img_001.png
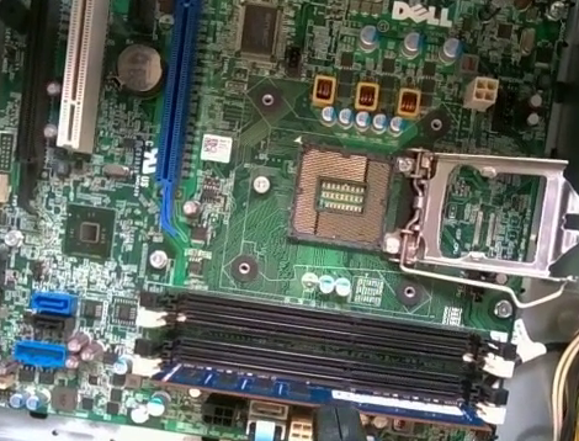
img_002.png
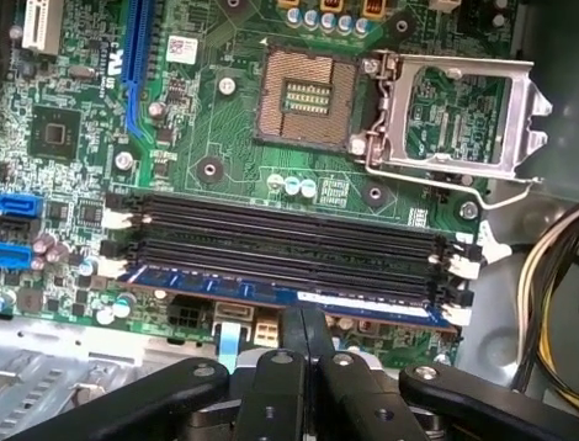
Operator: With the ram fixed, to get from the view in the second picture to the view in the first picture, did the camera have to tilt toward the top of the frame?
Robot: yes
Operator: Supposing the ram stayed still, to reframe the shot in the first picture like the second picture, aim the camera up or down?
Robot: down
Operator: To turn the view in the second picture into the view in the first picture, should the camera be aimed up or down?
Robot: up
